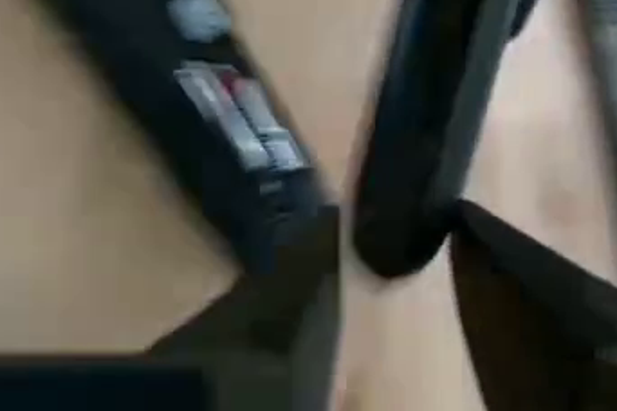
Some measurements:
jaw tip to the black remote seen at (x=112, y=11) distance: 9 centimetres
